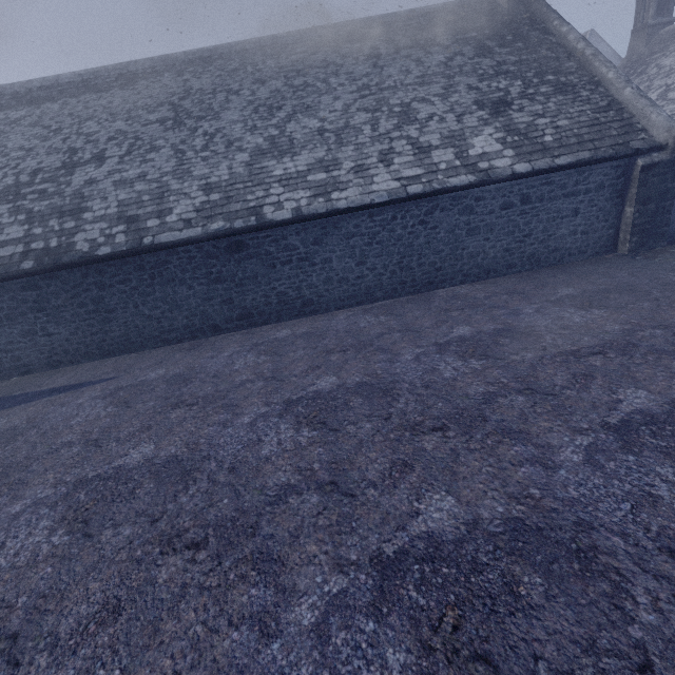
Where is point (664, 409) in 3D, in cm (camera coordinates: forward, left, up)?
(433, -420, -93)

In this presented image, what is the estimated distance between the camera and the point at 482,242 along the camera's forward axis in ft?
33.0

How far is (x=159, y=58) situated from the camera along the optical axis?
41.5 feet

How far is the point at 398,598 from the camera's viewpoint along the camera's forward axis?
2.91 meters

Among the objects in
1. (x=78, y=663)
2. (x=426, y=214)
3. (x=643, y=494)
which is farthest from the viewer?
(x=426, y=214)

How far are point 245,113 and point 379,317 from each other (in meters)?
8.13

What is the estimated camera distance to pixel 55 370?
393 inches

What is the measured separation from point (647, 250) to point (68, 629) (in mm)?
14946

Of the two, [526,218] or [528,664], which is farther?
[526,218]

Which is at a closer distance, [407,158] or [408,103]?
[407,158]

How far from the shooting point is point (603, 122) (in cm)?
988

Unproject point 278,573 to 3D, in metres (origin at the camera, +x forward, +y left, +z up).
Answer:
(3.30, 0.57, -2.31)

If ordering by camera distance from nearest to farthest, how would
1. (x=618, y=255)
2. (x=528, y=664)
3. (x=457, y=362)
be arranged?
(x=528, y=664) → (x=457, y=362) → (x=618, y=255)

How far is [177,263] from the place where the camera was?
30.7 ft

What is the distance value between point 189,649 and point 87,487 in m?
3.24

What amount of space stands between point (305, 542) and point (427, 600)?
4.26ft

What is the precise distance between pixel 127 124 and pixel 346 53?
315 inches

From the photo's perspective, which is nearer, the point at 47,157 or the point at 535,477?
the point at 535,477

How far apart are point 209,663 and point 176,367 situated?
680 centimetres

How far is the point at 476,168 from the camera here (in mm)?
9438

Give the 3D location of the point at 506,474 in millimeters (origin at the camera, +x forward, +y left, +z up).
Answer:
(3871, -1942, -1567)

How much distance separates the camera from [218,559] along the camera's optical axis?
355 centimetres

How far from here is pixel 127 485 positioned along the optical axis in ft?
15.9
